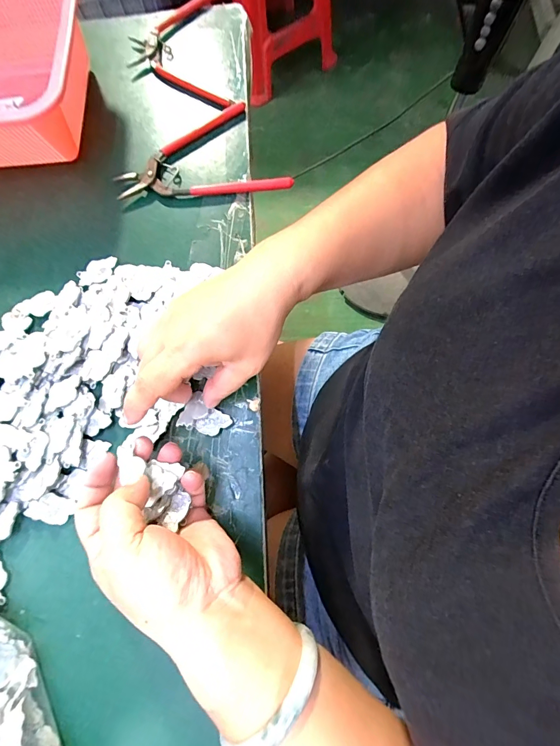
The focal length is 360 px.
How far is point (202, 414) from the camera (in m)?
0.277
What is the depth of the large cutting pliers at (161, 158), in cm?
34.9
